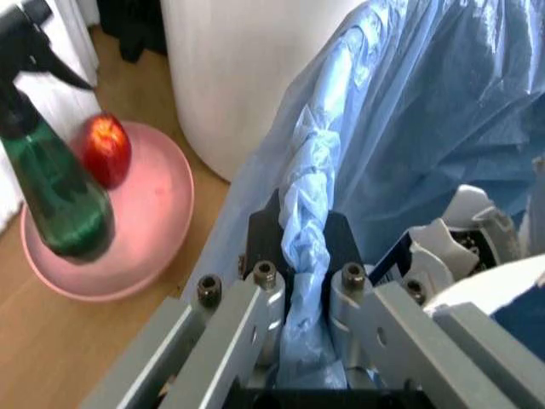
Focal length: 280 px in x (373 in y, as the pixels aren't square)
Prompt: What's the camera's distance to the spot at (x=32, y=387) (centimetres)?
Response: The camera is 31.0cm from the spot at (x=32, y=387).

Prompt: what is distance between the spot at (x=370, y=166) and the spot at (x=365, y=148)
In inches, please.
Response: Roughly 0.9in in a straight line.

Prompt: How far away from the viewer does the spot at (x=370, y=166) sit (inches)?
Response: The camera is 8.6in from the spot at (x=370, y=166).

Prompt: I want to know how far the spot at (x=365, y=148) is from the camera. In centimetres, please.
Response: 19.9cm, roughly.

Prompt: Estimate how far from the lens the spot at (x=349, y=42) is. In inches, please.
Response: That's 4.9in.

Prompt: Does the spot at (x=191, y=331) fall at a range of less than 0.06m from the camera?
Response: no

